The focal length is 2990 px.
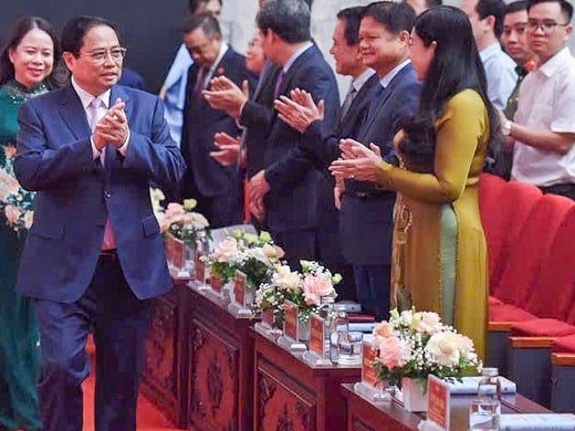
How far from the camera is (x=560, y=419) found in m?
6.51

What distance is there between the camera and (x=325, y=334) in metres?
8.16

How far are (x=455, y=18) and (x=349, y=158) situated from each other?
676 mm

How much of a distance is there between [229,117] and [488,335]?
19.6ft

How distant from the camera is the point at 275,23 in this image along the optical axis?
441 inches

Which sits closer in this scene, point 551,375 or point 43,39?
point 551,375

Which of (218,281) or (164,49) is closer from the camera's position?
(218,281)

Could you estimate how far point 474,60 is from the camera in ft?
27.8

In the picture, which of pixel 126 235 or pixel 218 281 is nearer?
pixel 126 235

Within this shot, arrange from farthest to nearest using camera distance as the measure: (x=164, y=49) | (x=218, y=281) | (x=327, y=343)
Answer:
(x=164, y=49) → (x=218, y=281) → (x=327, y=343)

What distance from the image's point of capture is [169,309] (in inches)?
458

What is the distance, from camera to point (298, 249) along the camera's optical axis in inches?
445

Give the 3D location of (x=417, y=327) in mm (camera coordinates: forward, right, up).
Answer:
(6875, 299, -258)

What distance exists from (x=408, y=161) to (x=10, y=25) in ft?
21.4

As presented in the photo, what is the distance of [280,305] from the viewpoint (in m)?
8.99

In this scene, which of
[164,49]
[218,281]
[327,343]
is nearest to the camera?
[327,343]

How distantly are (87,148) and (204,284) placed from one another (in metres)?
2.56

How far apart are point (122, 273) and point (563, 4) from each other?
4.25m

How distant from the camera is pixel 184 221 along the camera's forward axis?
1188 centimetres

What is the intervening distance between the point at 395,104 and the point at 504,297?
1.50 metres

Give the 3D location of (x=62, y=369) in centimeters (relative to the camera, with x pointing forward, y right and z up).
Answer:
(859, -65, -44)

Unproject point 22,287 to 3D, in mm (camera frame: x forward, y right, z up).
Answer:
(8642, -766, -210)

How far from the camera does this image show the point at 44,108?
877 cm
